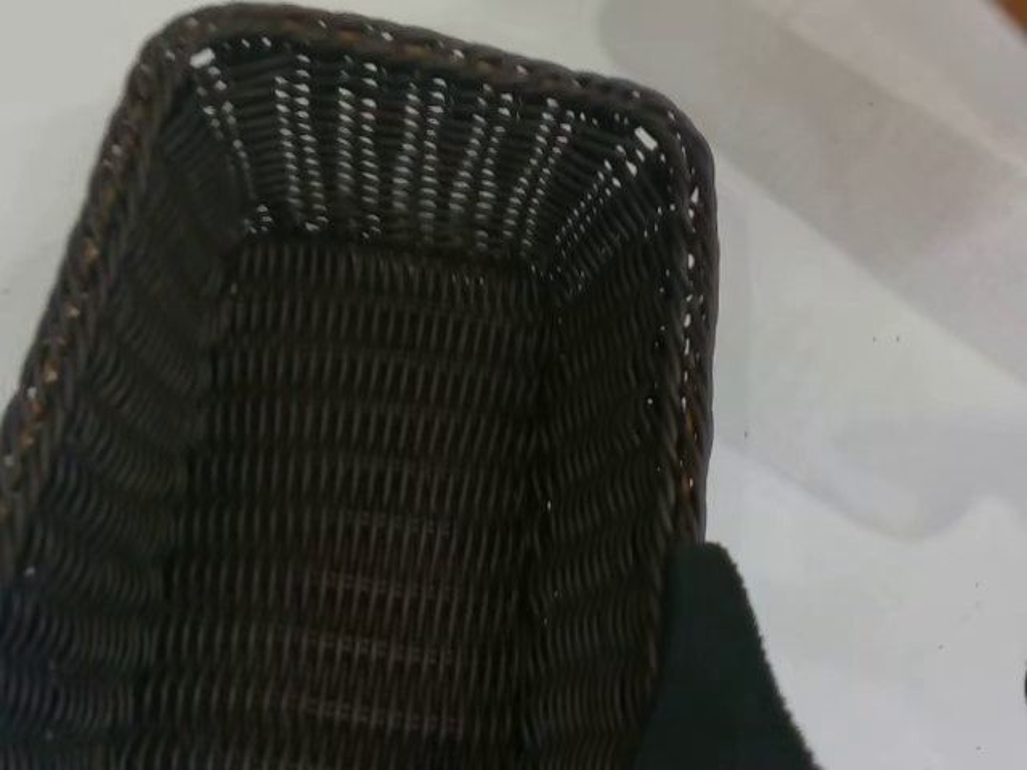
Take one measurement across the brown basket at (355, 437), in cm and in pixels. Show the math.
Actual size ≈ 20.9 cm
Opposite edges: (21, 387), (710, 388)
Apparent size = √((710 − 21)² + (388 − 387)²) = 689 px
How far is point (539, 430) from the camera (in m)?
0.401
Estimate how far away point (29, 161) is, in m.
0.437
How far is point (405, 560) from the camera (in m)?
0.371
